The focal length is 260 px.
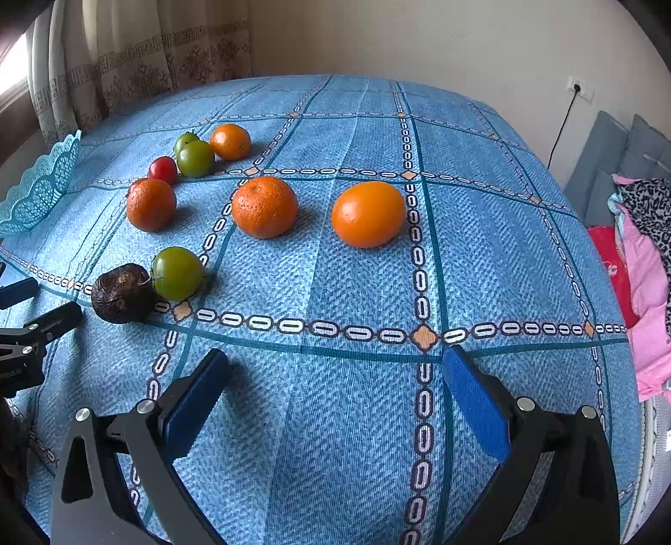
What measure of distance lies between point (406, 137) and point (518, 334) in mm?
206

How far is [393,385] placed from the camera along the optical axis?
10.3 centimetres

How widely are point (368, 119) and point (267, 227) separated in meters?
0.20

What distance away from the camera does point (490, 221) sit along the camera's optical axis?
0.517 feet

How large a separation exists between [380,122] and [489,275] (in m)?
0.21

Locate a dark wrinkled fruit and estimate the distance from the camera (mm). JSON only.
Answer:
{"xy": [121, 293], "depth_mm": 103}

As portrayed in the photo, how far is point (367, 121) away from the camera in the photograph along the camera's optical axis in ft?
0.83

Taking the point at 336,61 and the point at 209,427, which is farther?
the point at 336,61

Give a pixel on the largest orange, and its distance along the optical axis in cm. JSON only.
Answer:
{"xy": [368, 214], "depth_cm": 12.9}

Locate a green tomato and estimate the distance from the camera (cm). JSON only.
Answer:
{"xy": [177, 273], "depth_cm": 11.5}

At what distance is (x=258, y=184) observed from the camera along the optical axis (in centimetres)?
13.8

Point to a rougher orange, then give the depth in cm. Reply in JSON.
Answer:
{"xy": [264, 207], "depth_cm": 13.4}

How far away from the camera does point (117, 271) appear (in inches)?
4.47

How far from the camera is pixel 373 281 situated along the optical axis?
5.33 inches

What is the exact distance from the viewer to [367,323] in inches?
4.80

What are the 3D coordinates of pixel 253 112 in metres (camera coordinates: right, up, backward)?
(-0.104, 0.204, -0.280)

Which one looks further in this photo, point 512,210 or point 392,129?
point 392,129

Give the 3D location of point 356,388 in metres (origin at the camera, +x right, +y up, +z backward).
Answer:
(0.009, -0.049, -0.103)

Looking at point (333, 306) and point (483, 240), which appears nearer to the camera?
point (333, 306)

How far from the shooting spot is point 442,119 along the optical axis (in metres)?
0.27

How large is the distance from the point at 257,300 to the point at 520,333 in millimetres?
137
